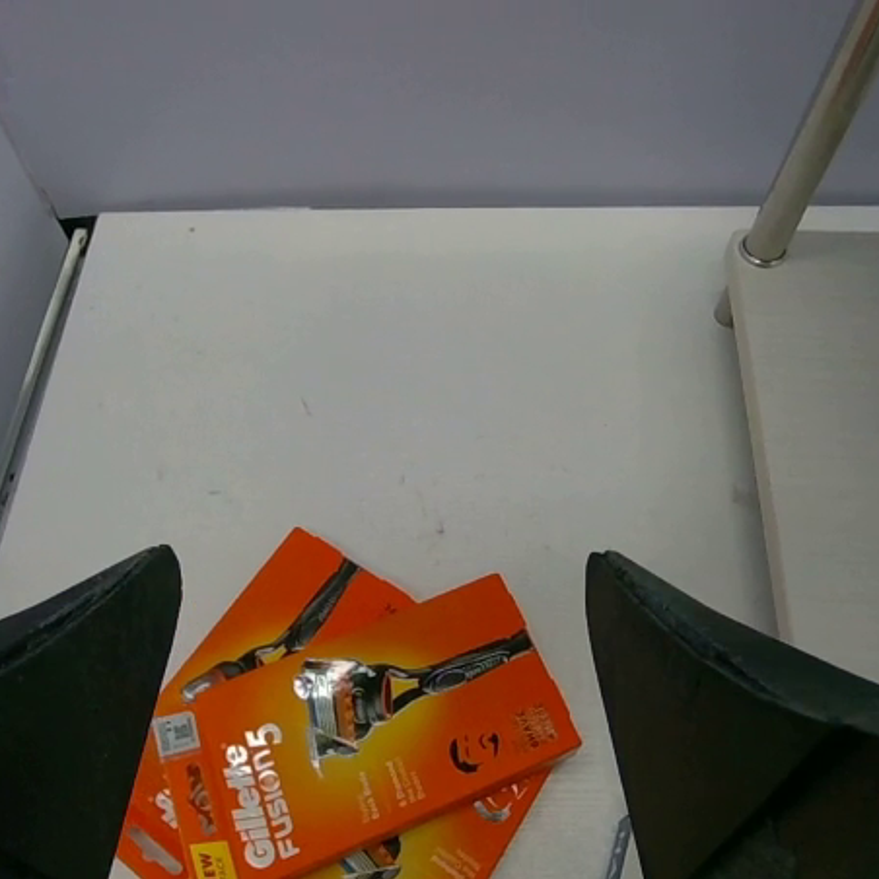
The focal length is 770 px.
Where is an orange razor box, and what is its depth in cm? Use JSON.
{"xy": [417, 710], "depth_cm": 38.6}
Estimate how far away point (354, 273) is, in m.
0.59
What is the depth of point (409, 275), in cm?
58.4
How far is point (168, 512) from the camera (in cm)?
50.1
